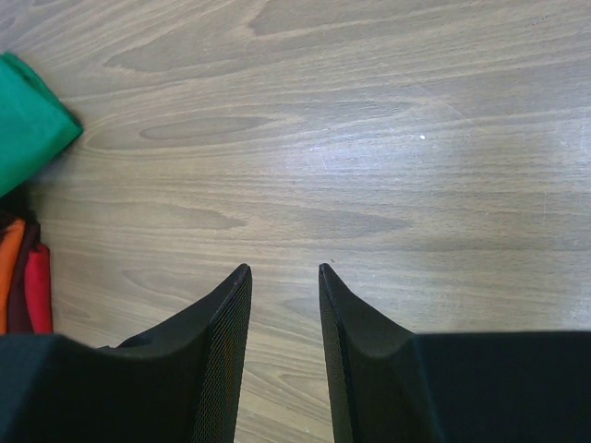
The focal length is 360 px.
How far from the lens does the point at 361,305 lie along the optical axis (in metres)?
0.098

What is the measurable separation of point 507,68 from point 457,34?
0.110 feet

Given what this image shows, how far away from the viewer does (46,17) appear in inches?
16.16

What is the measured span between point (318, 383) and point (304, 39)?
0.839ft

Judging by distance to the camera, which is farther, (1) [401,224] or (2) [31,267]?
(2) [31,267]

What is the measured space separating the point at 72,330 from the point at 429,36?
535mm

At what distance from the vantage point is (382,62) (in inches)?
8.77

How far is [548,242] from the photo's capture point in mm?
191

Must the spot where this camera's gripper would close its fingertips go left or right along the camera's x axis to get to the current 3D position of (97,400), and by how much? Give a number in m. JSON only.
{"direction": "left", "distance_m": 0.018}

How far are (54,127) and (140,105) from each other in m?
0.130

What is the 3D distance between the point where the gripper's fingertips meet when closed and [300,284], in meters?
0.133

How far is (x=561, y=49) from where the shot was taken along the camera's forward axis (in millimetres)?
177

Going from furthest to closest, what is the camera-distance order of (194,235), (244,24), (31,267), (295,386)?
(31,267), (194,235), (295,386), (244,24)

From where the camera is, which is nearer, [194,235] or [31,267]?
[194,235]

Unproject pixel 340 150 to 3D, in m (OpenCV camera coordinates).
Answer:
(0.029, -0.049, 0.246)

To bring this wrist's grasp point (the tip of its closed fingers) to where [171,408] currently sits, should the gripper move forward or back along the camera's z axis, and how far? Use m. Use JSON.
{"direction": "back", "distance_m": 0.090}

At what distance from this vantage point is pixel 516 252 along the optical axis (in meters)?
0.200

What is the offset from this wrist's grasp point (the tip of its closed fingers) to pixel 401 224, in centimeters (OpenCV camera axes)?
(7.2, -1.9, 8.3)

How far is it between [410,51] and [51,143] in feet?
1.274

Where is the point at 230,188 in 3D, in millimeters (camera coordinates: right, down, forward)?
(-56, -29, 302)

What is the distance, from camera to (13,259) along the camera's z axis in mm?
455

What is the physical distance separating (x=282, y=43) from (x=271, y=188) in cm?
10.4

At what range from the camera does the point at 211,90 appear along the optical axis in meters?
0.298

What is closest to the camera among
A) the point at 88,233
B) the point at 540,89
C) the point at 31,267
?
the point at 540,89

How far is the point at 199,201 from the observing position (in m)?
0.323

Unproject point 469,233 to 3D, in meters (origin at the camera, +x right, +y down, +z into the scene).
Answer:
(0.100, 0.006, 0.211)

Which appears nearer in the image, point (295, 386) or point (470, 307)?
point (470, 307)
